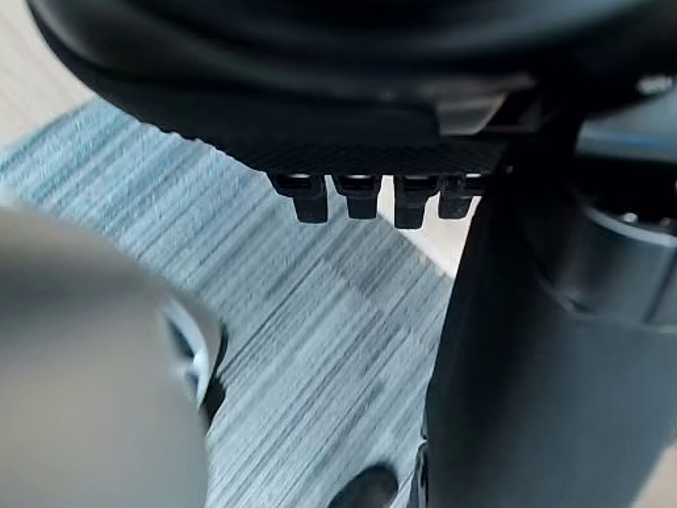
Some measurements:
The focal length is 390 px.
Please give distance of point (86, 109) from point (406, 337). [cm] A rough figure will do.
54 cm
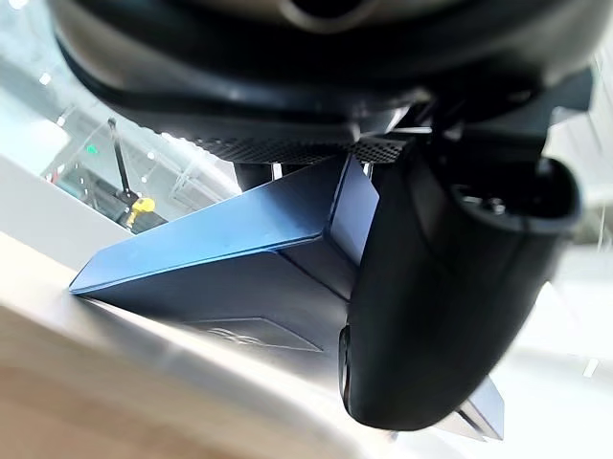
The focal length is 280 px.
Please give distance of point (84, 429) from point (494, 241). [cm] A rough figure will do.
14 cm
